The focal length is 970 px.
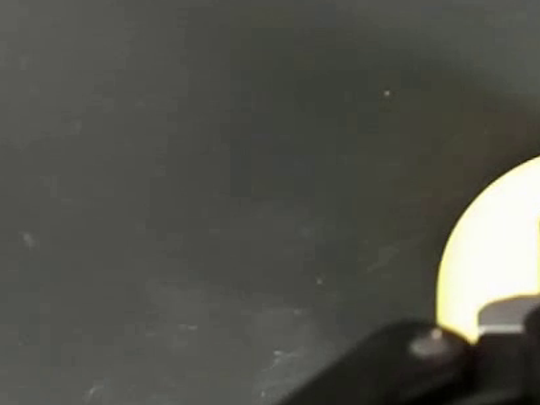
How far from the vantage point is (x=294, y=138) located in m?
0.27

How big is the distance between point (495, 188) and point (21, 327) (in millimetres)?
144

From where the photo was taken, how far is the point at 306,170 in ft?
0.90

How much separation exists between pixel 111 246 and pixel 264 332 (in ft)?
0.17

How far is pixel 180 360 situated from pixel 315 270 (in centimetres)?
5.1

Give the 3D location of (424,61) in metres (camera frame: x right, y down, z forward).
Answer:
(0.041, -0.038, 0.256)

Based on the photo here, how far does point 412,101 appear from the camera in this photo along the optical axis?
0.26 metres

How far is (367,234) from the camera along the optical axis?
280 millimetres

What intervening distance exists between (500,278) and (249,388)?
0.364 ft

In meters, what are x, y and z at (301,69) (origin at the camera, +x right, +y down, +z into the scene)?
(0.009, -0.035, 0.261)

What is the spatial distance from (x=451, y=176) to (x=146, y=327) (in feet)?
0.33

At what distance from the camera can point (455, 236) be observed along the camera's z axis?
10.57 inches

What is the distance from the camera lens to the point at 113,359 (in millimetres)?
307

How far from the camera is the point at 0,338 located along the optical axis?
1.009 feet

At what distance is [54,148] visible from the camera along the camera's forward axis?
0.28m

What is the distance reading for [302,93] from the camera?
0.867 ft

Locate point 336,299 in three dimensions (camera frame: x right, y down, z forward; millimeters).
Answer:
(20, 29, 290)
